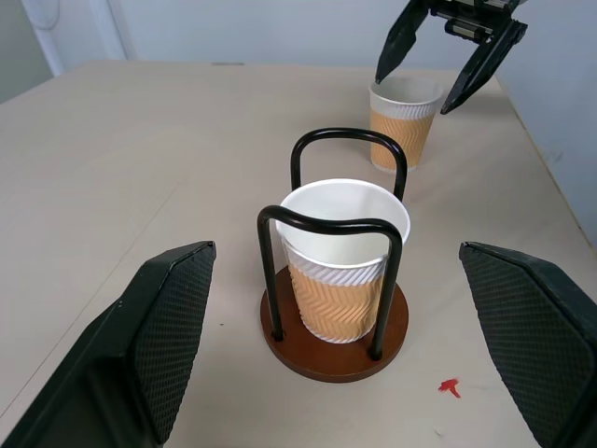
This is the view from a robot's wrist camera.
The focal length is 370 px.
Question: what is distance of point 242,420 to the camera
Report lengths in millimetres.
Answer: ~213 mm.

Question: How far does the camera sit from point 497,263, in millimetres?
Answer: ~86 mm.

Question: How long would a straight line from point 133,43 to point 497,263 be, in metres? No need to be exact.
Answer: ~0.98 m.

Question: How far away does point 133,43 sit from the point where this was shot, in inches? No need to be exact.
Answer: ~34 in.

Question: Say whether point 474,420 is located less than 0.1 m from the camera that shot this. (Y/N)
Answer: N.

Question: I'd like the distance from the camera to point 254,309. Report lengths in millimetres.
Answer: ~269 mm.

